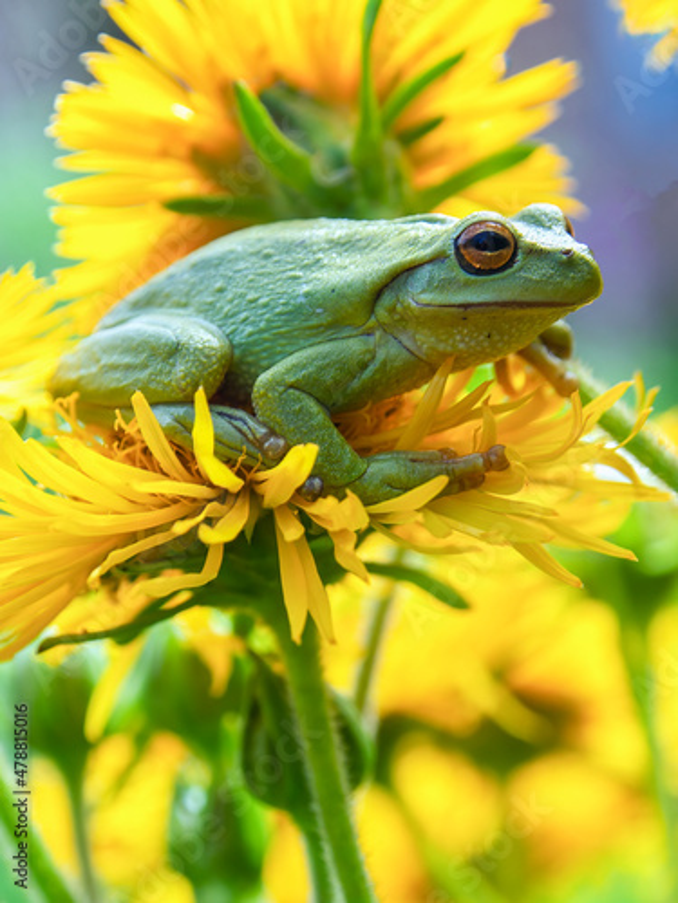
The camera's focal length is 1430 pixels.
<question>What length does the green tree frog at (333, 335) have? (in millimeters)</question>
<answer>45 mm</answer>
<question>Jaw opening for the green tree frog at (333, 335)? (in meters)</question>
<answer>0.023 m</answer>
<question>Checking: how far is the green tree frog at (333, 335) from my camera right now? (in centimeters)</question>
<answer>11.6 cm</answer>
